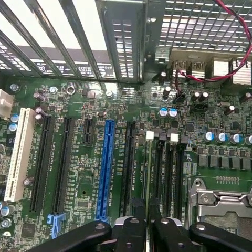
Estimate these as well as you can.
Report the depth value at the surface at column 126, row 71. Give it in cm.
19.2 cm.

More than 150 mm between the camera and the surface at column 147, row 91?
Yes.

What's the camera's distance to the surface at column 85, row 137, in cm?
20.1 cm.

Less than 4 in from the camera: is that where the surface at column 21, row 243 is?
No.

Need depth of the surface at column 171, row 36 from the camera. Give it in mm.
166 mm.

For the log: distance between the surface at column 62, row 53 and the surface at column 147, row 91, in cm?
8.8 cm.

